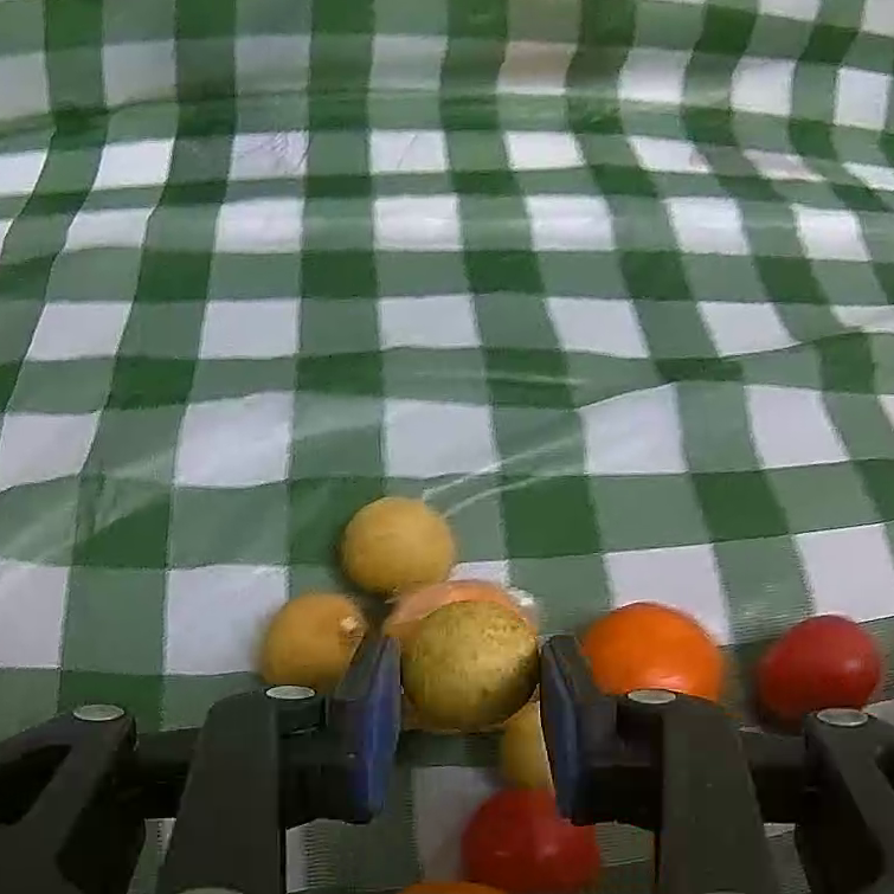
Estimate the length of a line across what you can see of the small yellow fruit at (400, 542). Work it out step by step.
Physical size ≈ 2.9 cm
Opposite edges: (340, 560), (449, 528)
Size in pixels = √((449 − 340)² + (560 − 528)²) = 114 px
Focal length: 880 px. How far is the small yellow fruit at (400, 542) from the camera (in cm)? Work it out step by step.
Depth = focal length × physical size ÷ size in pixels = 880 × 2.9 ÷ 114 = 22.4 cm
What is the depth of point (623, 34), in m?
0.382
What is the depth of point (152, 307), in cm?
29.3
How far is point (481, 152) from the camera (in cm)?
38.0
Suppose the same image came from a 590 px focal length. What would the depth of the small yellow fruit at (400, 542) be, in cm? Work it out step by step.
Depth = focal length × physical size ÷ size in pixels = 590 × 2.9 ÷ 114 = 15.0 cm
